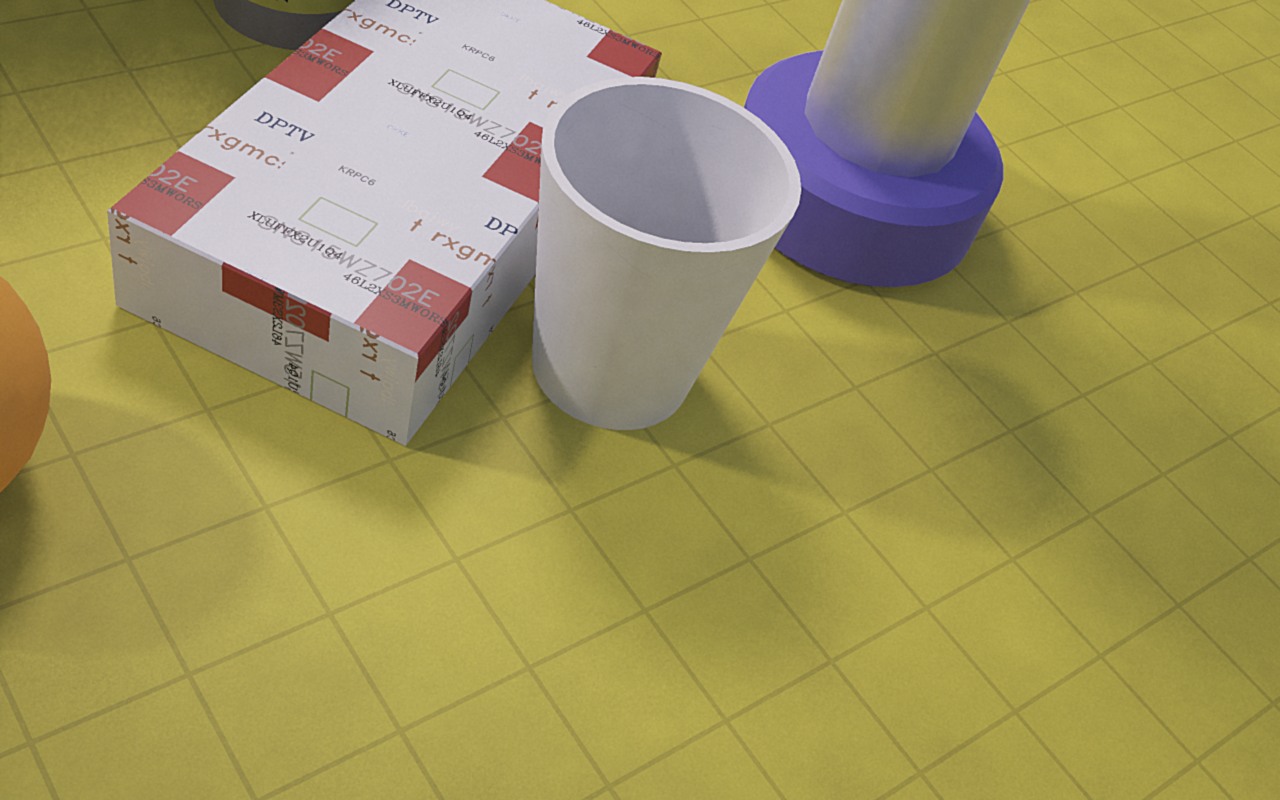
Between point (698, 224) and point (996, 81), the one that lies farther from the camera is point (996, 81).
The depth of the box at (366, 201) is 0.380 meters.
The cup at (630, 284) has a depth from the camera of 0.341 meters.
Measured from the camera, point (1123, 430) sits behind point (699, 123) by 0.063 meters.
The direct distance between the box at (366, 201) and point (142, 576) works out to 0.117 meters.
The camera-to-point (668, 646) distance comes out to 0.351 meters.
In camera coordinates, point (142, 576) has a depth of 0.332 meters.
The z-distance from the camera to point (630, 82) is 0.369 meters.
